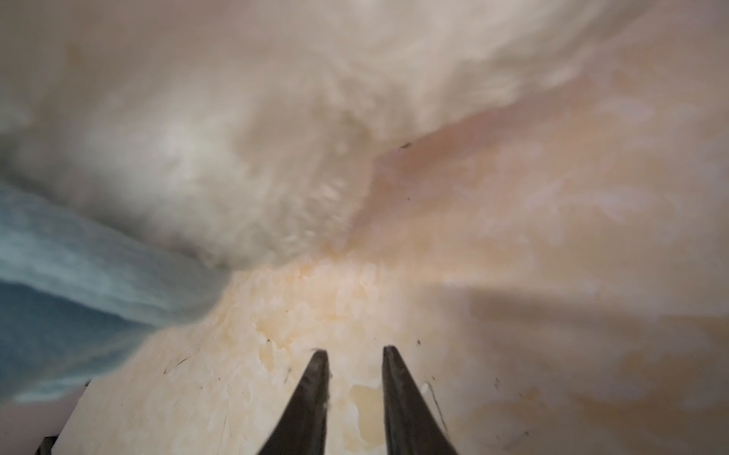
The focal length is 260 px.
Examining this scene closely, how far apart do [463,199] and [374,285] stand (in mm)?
85

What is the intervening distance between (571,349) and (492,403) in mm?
41

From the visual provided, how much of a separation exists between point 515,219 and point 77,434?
60.7cm

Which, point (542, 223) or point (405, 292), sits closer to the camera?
point (542, 223)

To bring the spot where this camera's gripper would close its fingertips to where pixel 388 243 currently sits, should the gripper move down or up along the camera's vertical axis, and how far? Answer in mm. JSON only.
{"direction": "up", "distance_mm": 30}

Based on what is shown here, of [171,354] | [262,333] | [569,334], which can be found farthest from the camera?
[171,354]

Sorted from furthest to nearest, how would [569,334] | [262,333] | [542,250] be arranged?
[262,333] > [542,250] > [569,334]

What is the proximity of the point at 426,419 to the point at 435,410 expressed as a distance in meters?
0.086

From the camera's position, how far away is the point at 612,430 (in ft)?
0.313

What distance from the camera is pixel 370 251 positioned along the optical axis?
0.671ft

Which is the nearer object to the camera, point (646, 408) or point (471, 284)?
point (646, 408)

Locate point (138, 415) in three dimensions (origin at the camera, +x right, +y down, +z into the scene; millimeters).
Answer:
(-248, 216, 294)

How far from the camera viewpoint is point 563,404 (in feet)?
0.346

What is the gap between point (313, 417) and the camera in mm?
66

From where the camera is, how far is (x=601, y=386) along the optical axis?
0.102 meters

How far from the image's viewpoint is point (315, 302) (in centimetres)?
21.4

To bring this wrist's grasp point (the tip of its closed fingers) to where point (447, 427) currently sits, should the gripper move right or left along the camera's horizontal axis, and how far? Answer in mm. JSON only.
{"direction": "right", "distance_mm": 47}

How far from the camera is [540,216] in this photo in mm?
144

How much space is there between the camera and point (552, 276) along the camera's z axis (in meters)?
0.128

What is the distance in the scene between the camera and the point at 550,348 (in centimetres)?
11.6

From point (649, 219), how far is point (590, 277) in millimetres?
35

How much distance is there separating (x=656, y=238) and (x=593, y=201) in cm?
2.7

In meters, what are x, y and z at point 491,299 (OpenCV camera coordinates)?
(0.074, 0.043, 0.139)

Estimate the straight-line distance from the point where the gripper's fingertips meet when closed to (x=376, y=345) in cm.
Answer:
7.7

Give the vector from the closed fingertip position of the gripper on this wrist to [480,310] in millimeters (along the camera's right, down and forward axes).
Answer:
(70, -2, 45)

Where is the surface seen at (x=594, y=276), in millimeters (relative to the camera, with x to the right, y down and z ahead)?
(111, 26, 118)
